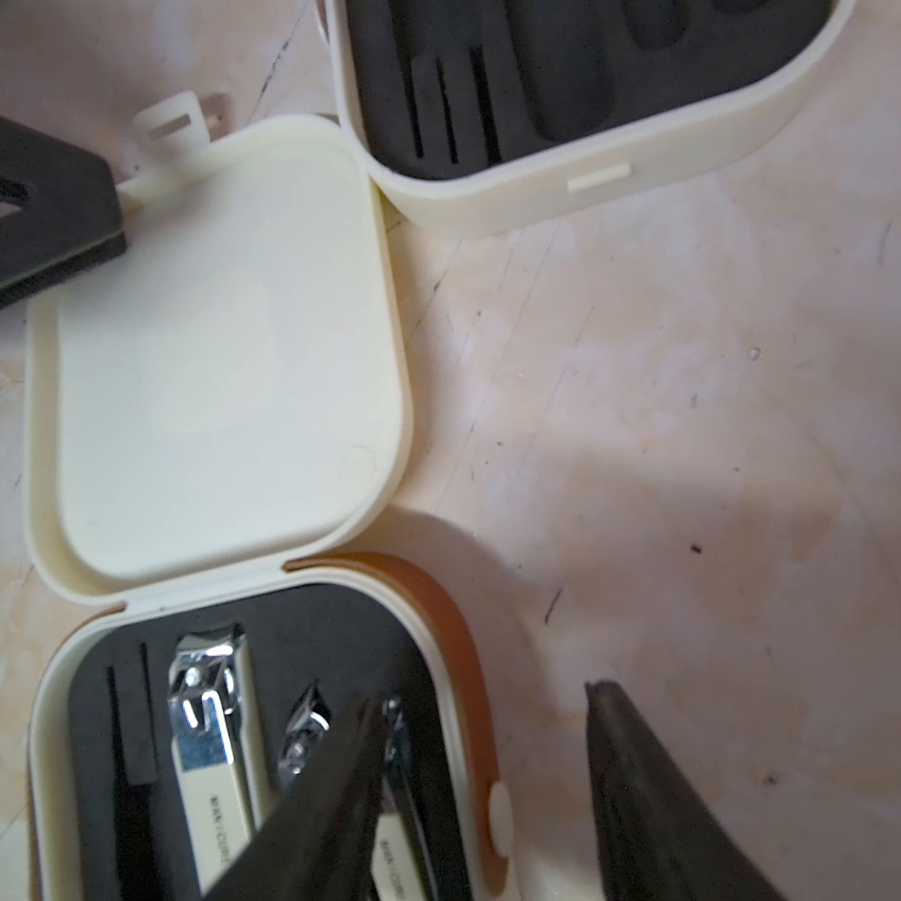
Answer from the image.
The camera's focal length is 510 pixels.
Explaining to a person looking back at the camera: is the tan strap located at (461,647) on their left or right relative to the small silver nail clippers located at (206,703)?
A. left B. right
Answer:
A.
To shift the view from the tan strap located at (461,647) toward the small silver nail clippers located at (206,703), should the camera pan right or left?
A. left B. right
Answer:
A.
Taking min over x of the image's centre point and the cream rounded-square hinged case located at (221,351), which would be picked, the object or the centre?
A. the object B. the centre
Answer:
A.
